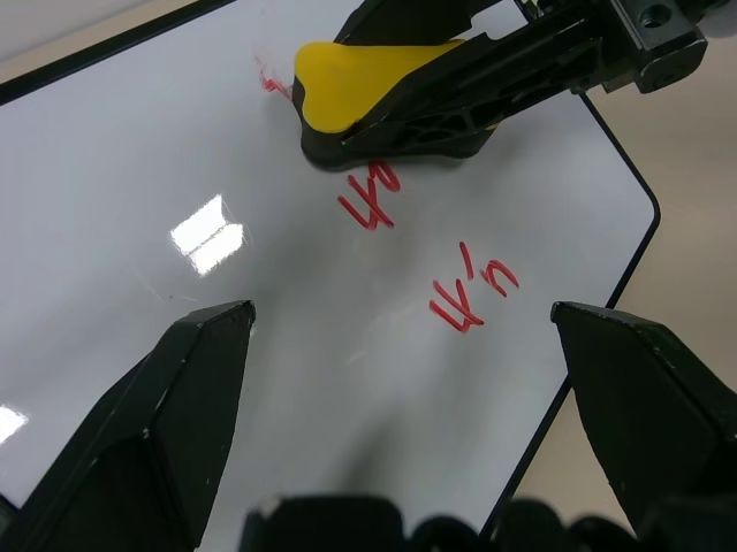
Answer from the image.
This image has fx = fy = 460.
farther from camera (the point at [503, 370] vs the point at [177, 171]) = the point at [503, 370]
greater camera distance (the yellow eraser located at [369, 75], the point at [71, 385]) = the yellow eraser located at [369, 75]
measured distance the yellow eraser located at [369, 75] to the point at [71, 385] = 12 cm
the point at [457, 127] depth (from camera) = 14 cm
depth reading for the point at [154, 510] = 6 cm
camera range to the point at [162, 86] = 14 cm
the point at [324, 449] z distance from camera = 13 cm
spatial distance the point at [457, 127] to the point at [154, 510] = 12 cm
